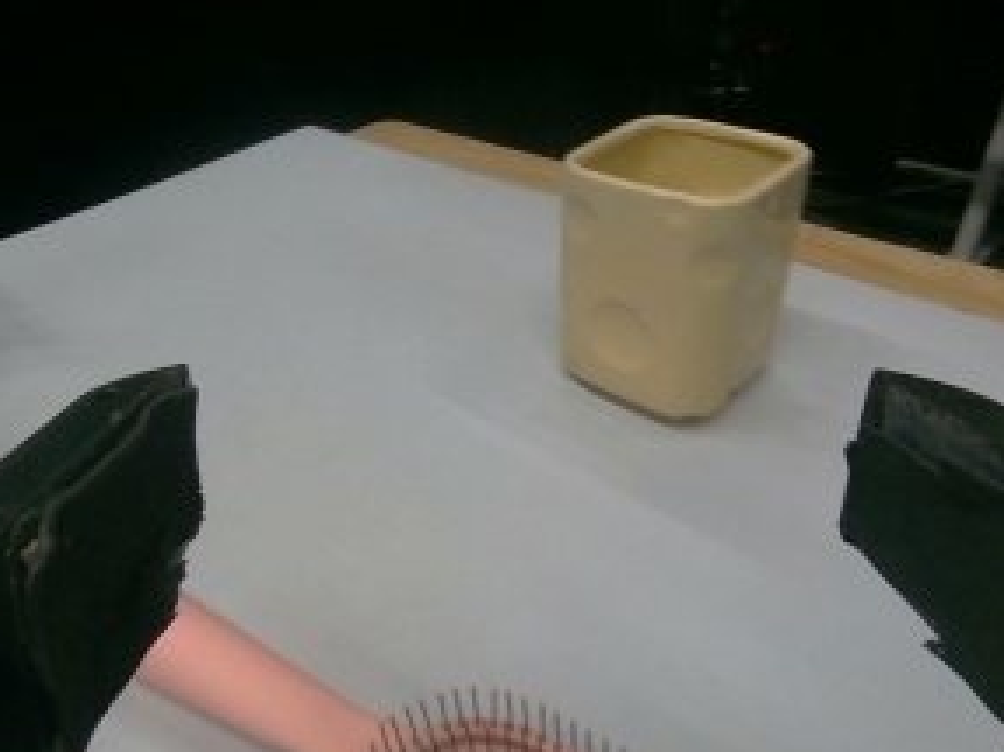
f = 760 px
Work out how far the hairbrush seen at (484, 739) is from the camera's viewpoint. 21.5 cm.
The cup seen at (715, 201) width? 9.6 cm.
Estimate depth: the cup seen at (715, 201). 27.0 cm.
